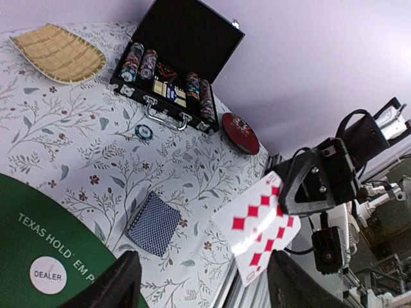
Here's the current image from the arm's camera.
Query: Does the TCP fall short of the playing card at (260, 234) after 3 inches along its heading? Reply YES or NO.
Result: NO
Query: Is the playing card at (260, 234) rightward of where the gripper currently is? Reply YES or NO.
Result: YES
